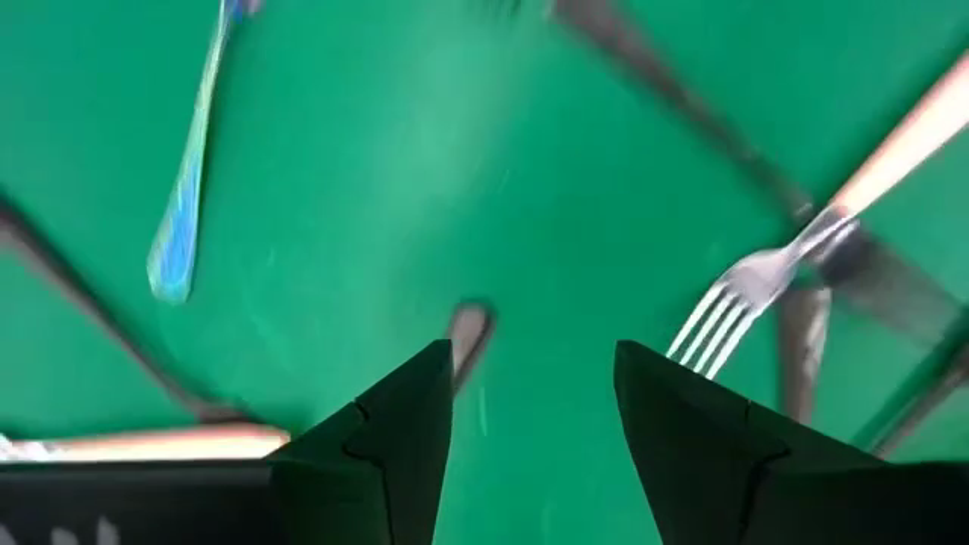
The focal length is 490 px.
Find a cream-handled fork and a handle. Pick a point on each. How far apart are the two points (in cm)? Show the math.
Cream-handled fork: at (745, 289), depth: about 20.7 cm
Handle: at (936, 120), depth: about 18.7 cm
Gap across the image: about 9.1 cm
Depth gap = 20.7 - 18.7 = 2.0 cm
Straight-line distance = sqrt(gap across the image^2 + depth gap^2) = sqrt(9.1^2 + 2.0^2) = 9.3 cm
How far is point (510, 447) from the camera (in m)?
0.229
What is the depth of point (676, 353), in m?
0.217
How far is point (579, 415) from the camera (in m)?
0.224
